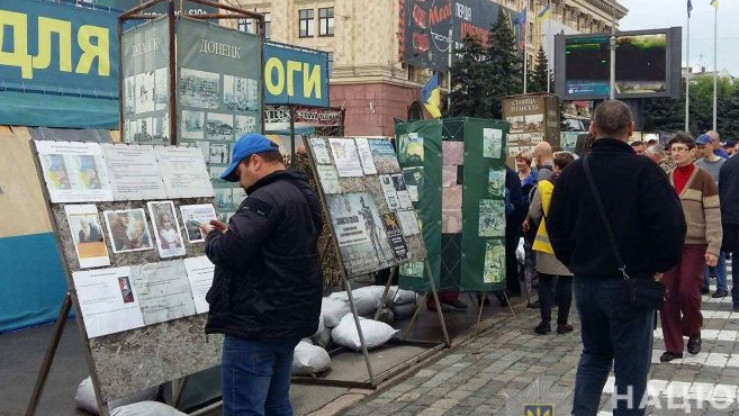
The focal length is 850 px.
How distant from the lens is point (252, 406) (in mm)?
3890

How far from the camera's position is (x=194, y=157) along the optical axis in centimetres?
545

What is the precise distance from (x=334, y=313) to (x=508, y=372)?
6.67 ft

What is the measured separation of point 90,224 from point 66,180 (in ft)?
0.86

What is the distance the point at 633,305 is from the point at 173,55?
368 cm

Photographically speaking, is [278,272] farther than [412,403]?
No

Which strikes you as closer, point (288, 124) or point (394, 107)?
point (288, 124)

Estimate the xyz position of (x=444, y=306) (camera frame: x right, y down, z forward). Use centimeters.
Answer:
(91, 118, 1026)

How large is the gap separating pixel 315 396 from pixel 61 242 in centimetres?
279

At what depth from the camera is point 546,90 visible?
5817 cm

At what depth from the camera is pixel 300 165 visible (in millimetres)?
11248

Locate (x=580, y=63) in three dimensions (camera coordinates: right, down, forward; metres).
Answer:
(8.55, -5.84, 33.94)

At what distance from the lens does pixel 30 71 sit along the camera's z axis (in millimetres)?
10451

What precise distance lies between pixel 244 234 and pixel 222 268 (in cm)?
26

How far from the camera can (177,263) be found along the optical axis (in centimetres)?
501

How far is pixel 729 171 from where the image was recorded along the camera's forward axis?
936 centimetres

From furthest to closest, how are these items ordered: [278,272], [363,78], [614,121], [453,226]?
1. [363,78]
2. [453,226]
3. [614,121]
4. [278,272]

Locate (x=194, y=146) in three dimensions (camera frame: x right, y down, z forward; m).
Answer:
(-1.27, -0.44, 6.14)

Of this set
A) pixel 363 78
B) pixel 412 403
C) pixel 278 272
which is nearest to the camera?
pixel 278 272

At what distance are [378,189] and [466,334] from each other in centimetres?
188

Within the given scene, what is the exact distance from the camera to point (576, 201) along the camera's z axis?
4670mm

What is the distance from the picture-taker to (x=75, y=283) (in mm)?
4334

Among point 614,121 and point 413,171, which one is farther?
point 413,171
